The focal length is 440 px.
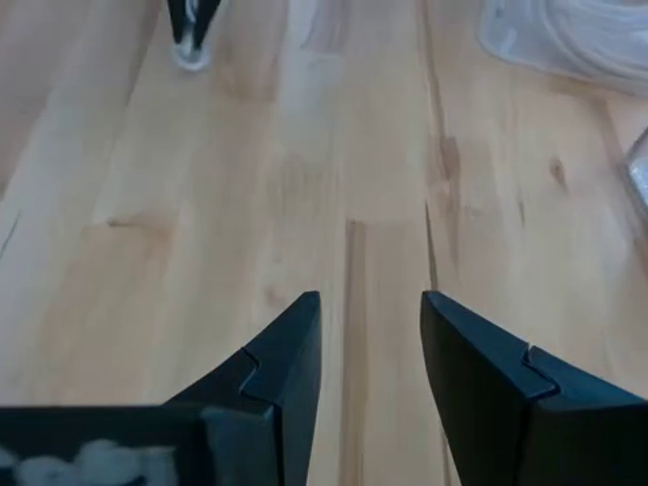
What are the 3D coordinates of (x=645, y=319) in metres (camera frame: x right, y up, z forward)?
(0.162, -0.038, 0.212)

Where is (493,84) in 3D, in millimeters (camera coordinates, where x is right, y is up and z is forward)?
(114, 107, 289)

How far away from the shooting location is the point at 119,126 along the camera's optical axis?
0.252 meters

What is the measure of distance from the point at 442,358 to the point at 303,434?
0.032 m

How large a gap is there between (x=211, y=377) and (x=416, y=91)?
0.256 m

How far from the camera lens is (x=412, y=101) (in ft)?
0.905

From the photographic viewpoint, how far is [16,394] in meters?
0.181

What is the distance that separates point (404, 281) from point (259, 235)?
2.98 inches

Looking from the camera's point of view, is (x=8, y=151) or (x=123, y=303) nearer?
(x=123, y=303)

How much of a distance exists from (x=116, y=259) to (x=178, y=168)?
0.060 metres

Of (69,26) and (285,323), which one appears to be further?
(69,26)

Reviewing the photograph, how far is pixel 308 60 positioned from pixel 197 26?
0.230ft

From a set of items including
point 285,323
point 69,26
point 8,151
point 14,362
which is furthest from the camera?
point 69,26

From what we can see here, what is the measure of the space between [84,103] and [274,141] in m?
0.114

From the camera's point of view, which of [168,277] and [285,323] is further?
[168,277]

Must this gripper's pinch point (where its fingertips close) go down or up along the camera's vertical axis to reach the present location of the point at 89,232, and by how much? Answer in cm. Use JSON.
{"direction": "up", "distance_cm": 2.3}

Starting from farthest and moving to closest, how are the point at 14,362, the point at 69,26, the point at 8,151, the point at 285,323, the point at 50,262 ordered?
1. the point at 69,26
2. the point at 8,151
3. the point at 50,262
4. the point at 14,362
5. the point at 285,323

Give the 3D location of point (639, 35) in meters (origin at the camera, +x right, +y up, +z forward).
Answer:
(0.203, 0.134, 0.272)

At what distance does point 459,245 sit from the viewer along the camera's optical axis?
0.228 metres

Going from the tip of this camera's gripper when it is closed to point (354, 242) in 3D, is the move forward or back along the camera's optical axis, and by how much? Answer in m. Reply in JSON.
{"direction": "forward", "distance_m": 0.116}

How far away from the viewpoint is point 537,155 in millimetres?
262

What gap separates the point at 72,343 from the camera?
0.192 metres

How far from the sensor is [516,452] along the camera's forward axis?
62mm

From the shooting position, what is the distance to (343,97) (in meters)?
0.274

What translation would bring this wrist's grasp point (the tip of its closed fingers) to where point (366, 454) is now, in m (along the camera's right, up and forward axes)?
(0.003, -0.067, 0.068)

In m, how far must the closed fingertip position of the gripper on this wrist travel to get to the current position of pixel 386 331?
0.098

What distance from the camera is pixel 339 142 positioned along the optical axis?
0.841ft
